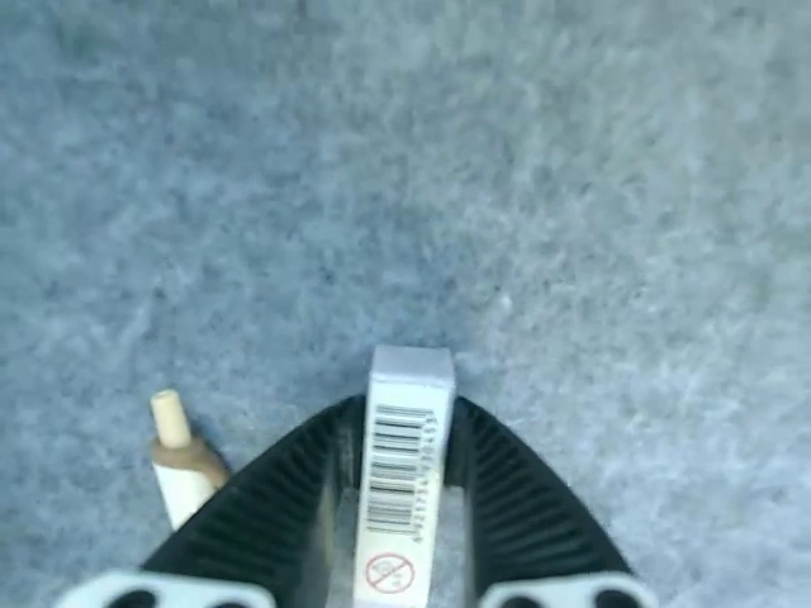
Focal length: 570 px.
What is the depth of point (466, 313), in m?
0.116
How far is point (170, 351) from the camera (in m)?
0.120
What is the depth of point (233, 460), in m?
0.128
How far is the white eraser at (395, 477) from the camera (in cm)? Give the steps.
True size ≈ 1.6 cm
Edge pixels: (361, 475), (442, 482)
Size in the image = √((442 - 361)² + (482 - 475)²) = 81 px
Distance = focal length × true size / size in the image = 570 × 1.6 / 81 = 11.3 cm
